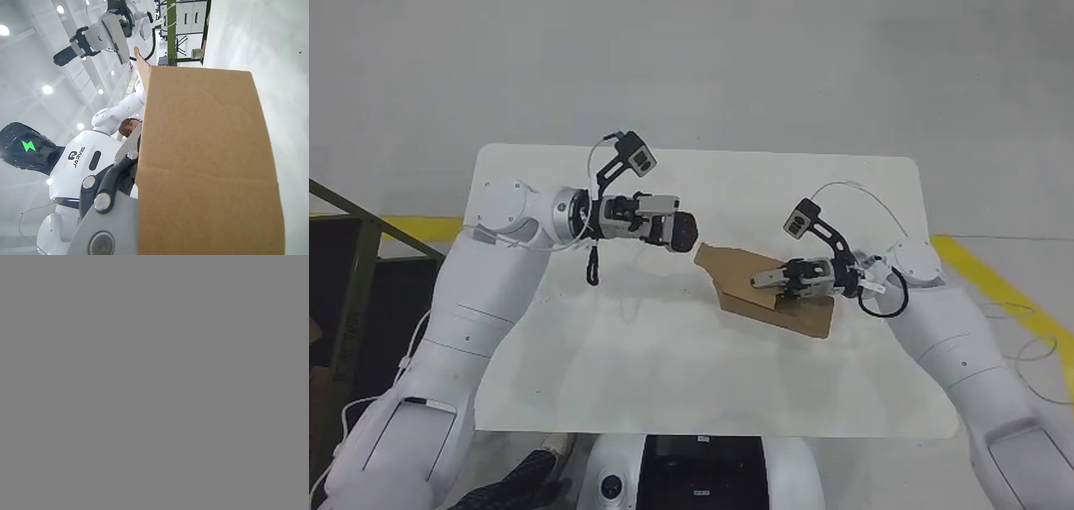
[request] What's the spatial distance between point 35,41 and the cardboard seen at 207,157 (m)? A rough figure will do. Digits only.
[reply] 5.0
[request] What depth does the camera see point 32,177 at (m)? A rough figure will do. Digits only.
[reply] 2.9
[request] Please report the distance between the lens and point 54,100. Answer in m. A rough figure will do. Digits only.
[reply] 3.5
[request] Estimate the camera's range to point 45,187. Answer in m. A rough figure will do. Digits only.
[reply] 3.2
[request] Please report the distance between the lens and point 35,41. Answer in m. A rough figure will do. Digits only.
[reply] 2.9
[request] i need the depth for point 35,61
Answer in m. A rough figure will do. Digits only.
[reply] 3.0
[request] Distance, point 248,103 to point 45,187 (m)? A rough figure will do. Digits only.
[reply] 4.8
